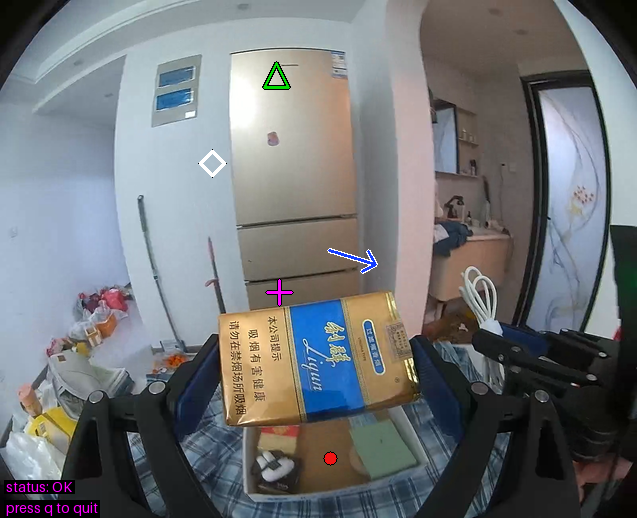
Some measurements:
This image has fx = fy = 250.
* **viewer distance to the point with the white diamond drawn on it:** 129.7cm.
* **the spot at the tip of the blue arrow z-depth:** 153.7cm.
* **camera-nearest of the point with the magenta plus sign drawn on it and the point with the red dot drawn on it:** The point with the red dot drawn on it.
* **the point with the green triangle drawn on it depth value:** 79.1cm.
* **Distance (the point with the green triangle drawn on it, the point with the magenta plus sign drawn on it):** 97.3cm.
